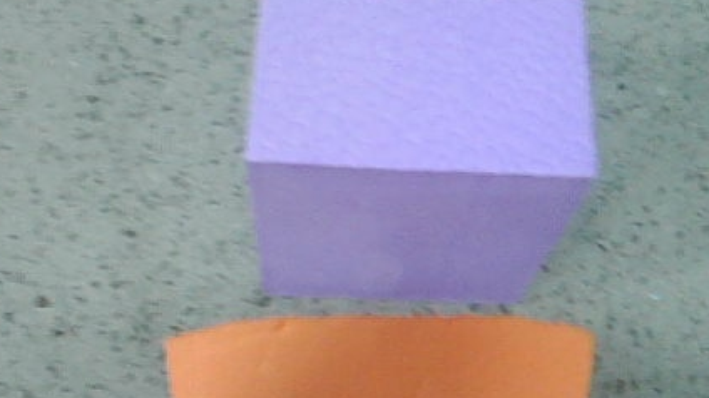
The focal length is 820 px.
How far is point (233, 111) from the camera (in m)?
0.212
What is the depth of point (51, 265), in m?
0.191
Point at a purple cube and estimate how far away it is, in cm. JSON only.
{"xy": [422, 144], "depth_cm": 14.0}
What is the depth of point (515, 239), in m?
0.163
